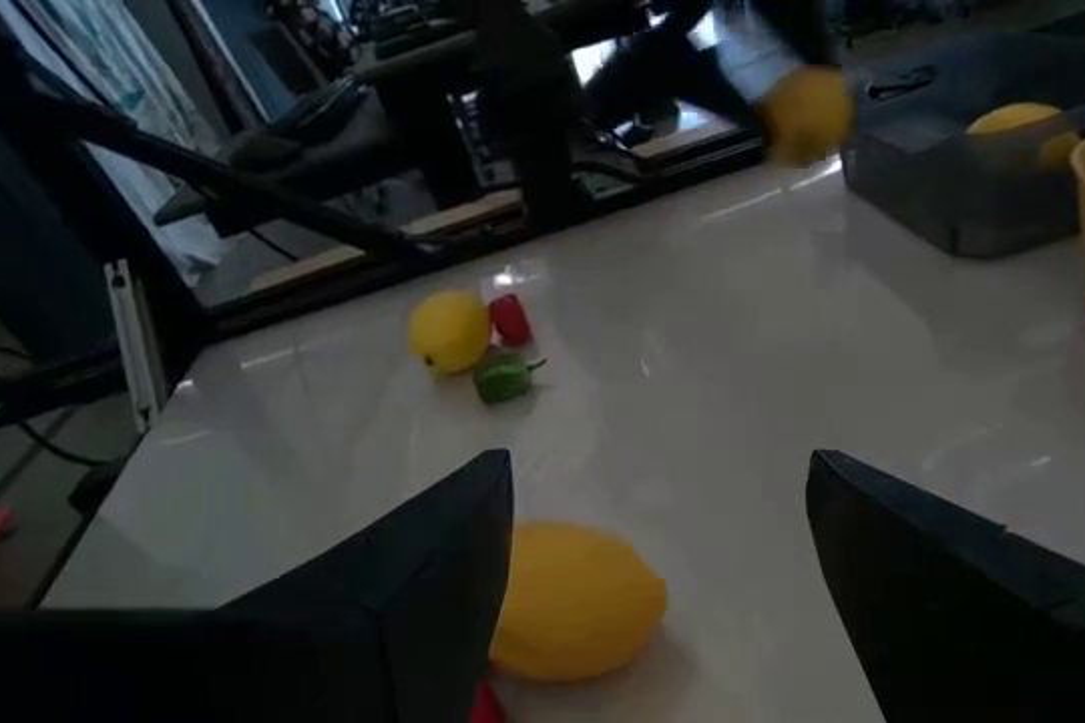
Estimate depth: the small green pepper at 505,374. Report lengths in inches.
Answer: 15.3
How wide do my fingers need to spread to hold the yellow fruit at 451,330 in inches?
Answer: 2.1
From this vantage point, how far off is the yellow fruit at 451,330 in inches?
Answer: 16.6
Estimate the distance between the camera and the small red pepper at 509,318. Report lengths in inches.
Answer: 17.4
